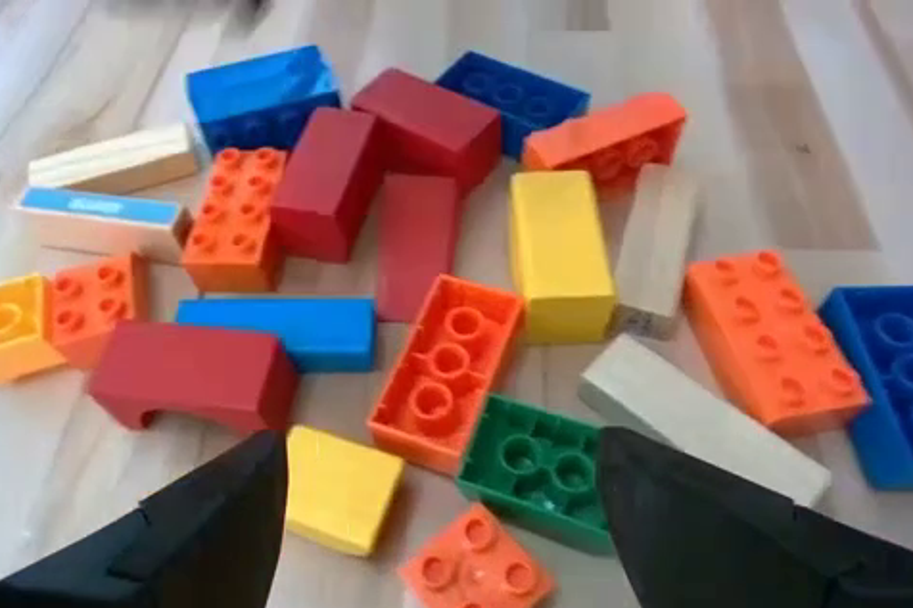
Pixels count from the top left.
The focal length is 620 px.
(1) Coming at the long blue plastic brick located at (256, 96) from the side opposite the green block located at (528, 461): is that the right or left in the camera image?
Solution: left
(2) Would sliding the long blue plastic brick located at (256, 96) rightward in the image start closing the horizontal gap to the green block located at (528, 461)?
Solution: yes
